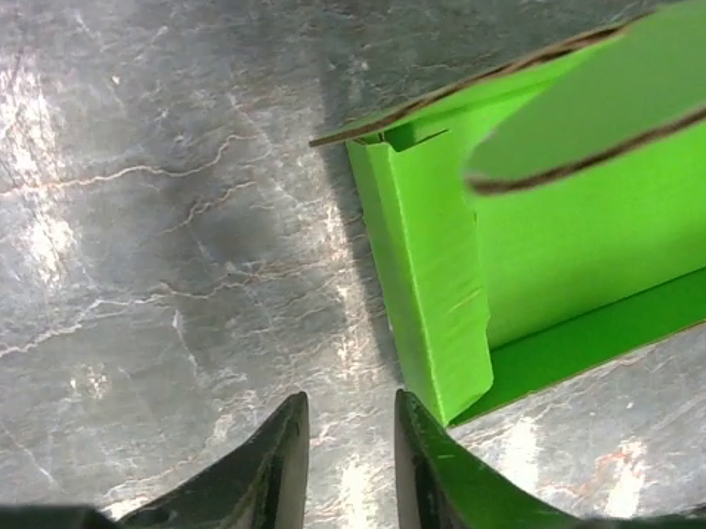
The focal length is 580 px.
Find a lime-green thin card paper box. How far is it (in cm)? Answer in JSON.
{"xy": [566, 206], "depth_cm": 17.3}
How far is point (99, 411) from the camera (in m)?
0.158
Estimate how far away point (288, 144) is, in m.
0.144
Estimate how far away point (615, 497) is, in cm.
23.6
